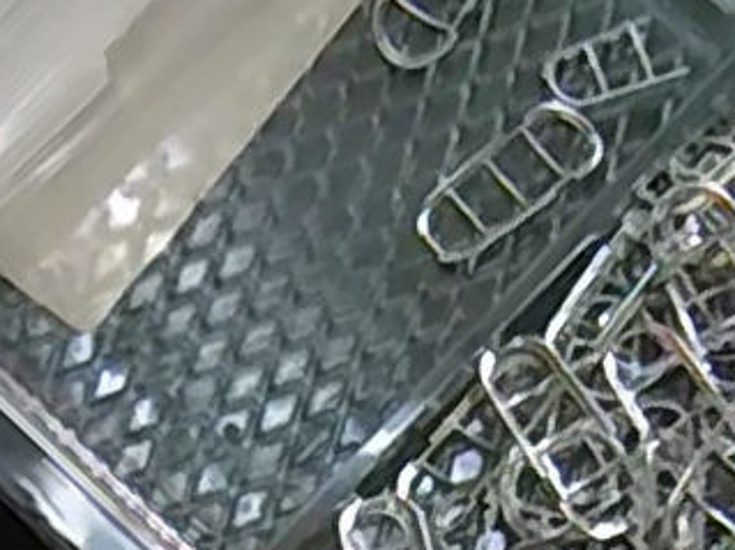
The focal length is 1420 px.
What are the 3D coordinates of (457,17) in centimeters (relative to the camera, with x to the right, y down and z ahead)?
(2.4, -6.8, 38.2)

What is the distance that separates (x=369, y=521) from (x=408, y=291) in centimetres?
6.1

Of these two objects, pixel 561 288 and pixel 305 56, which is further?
pixel 305 56

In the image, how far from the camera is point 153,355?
36.1 cm

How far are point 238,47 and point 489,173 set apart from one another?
0.239ft

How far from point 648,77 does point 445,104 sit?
5.3 centimetres

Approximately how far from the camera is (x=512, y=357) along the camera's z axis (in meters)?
0.34

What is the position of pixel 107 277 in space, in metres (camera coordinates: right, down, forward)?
(-0.067, 0.001, 0.371)

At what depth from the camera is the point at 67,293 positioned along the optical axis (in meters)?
0.37

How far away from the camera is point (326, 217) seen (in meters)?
0.37

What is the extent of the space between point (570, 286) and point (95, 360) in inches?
4.73

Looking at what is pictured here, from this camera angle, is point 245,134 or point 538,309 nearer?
point 538,309

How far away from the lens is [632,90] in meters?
0.37

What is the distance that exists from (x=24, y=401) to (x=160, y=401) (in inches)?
1.31

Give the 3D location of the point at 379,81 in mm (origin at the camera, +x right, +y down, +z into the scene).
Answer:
(3, -50, 378)

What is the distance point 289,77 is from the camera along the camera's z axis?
1.260 feet

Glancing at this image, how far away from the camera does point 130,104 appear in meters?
0.37

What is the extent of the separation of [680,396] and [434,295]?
0.07 m

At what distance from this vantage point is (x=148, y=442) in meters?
0.35

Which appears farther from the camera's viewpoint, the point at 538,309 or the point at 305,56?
the point at 305,56

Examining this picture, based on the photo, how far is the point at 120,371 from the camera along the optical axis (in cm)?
36.0
